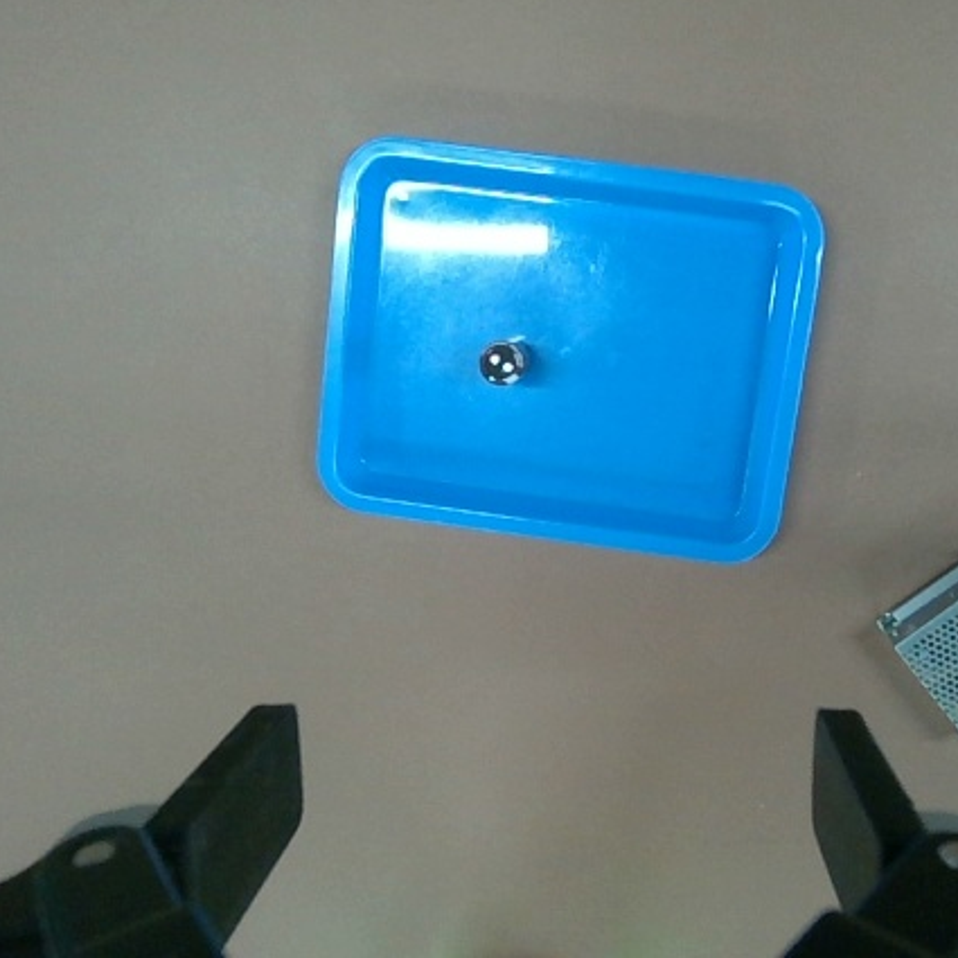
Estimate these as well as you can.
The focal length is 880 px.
need width of the blue tray
(in metres)
0.333
Say the depth of the blue tray. (in metres)
0.629
